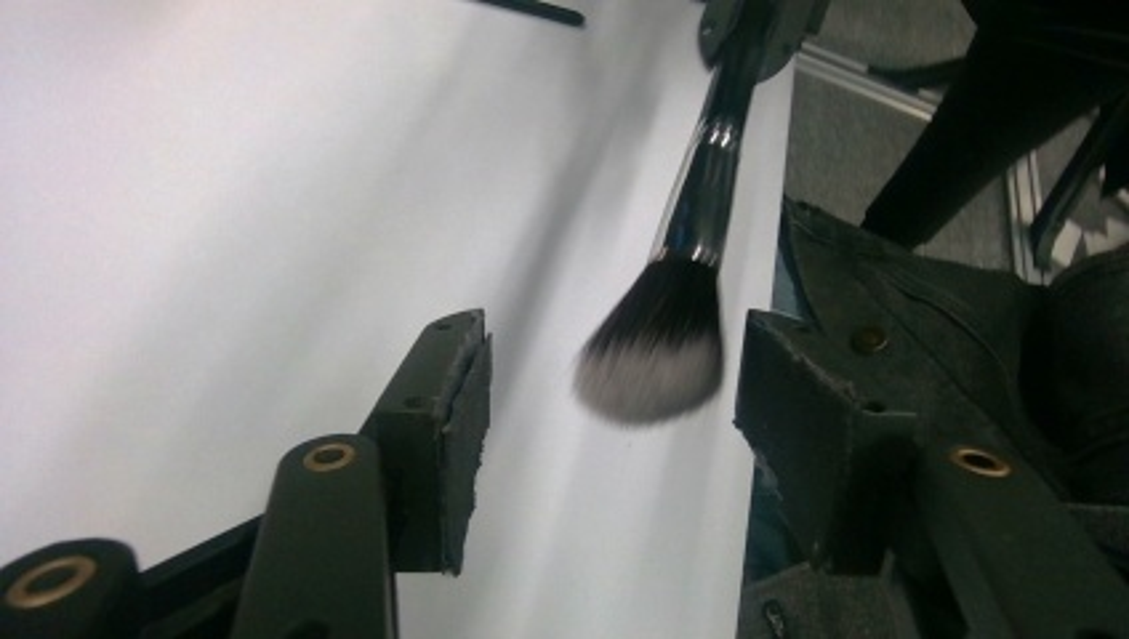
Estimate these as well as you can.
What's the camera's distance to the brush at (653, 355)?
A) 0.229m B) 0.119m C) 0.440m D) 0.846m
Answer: B
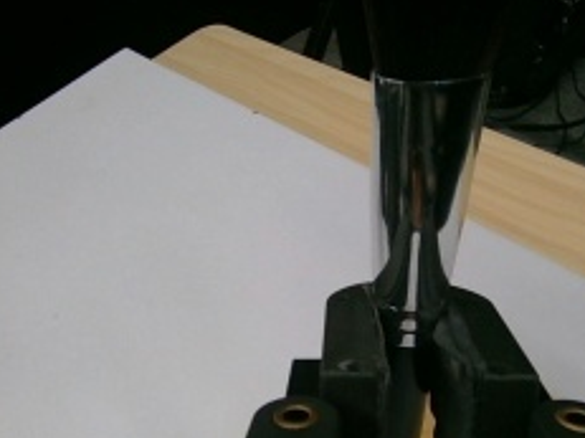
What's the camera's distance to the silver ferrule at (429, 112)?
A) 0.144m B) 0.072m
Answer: B
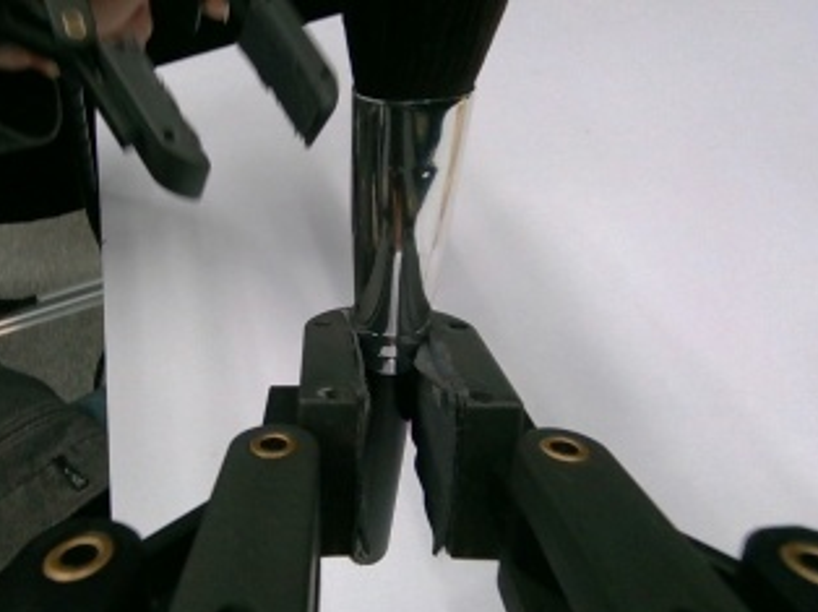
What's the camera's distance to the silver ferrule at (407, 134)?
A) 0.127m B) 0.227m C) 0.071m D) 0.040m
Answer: C
